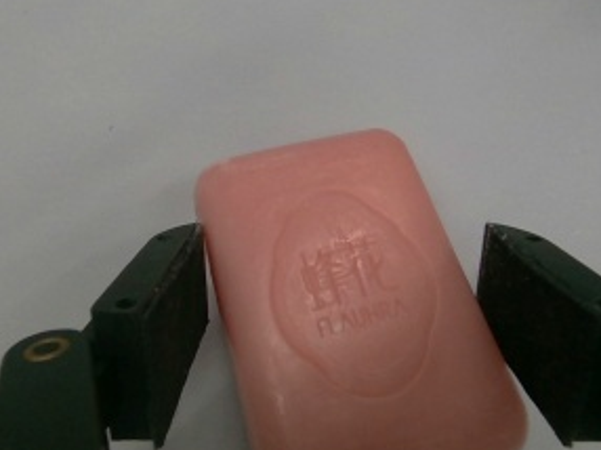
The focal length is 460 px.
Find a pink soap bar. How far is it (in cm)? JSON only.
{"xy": [381, 402], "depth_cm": 8.6}
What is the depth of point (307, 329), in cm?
9.0
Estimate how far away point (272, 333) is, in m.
0.09
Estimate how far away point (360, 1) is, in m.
0.17
